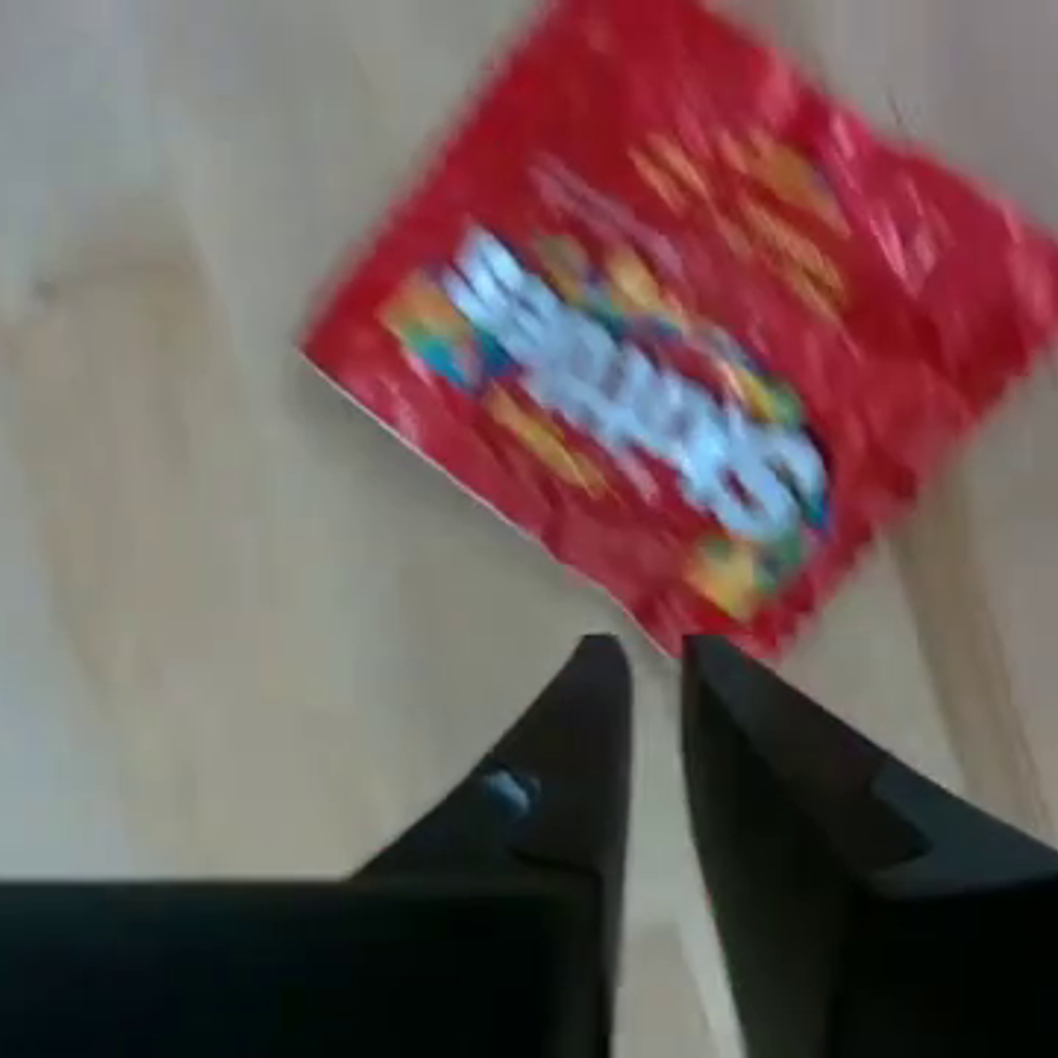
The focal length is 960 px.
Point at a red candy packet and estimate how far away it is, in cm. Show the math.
Location: (689, 312)
Endpoints: (463, 128), (918, 490)
Span in pixels = √((918 - 463)² + (490 - 128)²) = 581 px
Real span ≈ 8.2 cm
Distance from the camera = focal length · real span / span in pixels = 960 · 8.2 / 581 = 13.5 cm
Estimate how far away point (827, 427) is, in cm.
12.7
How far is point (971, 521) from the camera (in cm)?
12.7
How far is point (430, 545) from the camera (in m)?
0.148
